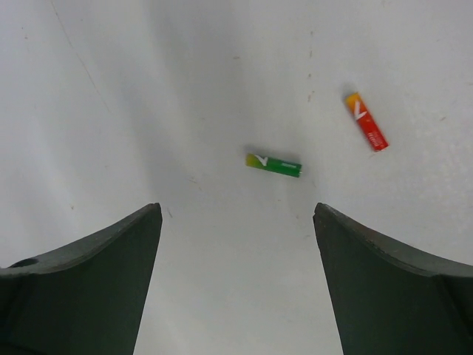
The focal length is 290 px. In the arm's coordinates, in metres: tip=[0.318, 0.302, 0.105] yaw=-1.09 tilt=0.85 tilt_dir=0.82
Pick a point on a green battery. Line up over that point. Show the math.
Green battery: at (273, 165)
Where the gripper would land: (277, 190)
Gap right in the image ≈ -0.001 m
Gap up in the image ≈ 0.021 m
Image right, in the arm's axes = (cos(yaw), sin(yaw)) = (cos(-1.09), sin(-1.09)) = (0.462, -0.887)
Image up, in the arm's axes = (-sin(yaw), cos(yaw)) = (0.887, 0.462)
Move = gap right * image right + gap up * image up = -0.001 * (0.462, -0.887) + 0.021 * (0.887, 0.462) = (0.018, 0.011) m
New position = tip + move = (0.318, 0.302) + (0.018, 0.011) = (0.336, 0.313) m
Length of the move = sqrt(0.018^2 + 0.011^2) = 0.021 m
Lined up to begin with (within 0.02 m)? 0.021 >= 0.02, so no
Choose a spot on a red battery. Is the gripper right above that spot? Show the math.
Red battery: at (366, 122)
Where the gripper would land: (277, 190)
Gap right in the image ≈ 0.063 m
Gap up in the image ≈ 0.051 m
Image right, in the arm's axes = (cos(yaw), sin(yaw)) = (cos(-1.09), sin(-1.09)) = (0.462, -0.887)
Image up, in the arm's axes = (-sin(yaw), cos(yaw)) = (0.887, 0.462)
Move = gap right * image right + gap up * image up = 0.063 * (0.462, -0.887) + 0.051 * (0.887, 0.462) = (0.074, -0.032) m
New position = tip + move = (0.318, 0.302) + (0.074, -0.032) = (0.392, 0.270) m
Length of the move = sqrt(0.074^2 + (-0.032)^2) = 0.081 m
Lined up (within 0.02 m)? 0.081 >= 0.02, so no
